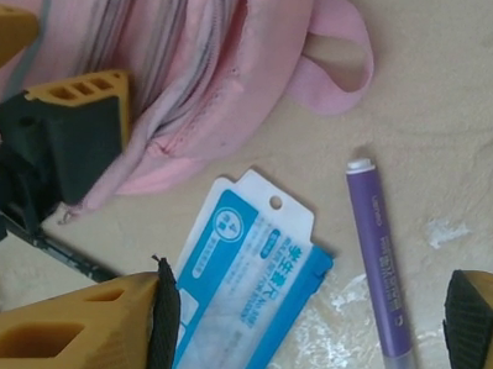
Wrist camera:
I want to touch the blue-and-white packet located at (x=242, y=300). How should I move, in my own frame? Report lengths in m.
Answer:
0.040 to the left, then 0.150 down, then 0.136 forward
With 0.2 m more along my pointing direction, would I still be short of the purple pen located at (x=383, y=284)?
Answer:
nope
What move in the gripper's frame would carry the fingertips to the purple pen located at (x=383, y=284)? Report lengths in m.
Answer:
0.035 to the right, then 0.107 down, then 0.108 forward
